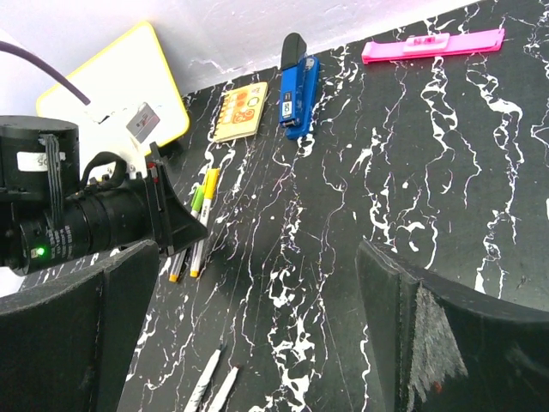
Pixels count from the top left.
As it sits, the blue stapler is 5.7 cm tall.
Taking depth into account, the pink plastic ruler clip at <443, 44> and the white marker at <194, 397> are 47.8 cm apart.
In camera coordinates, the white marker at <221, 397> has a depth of 32.4 cm.
